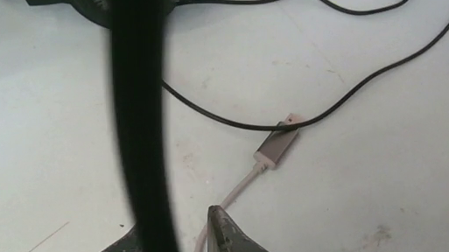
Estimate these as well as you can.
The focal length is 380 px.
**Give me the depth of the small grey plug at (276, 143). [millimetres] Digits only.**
276

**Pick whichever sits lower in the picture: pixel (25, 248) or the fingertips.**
pixel (25, 248)

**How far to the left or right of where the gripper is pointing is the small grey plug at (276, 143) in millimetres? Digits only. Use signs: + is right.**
+67

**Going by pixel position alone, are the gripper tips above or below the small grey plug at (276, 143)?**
below

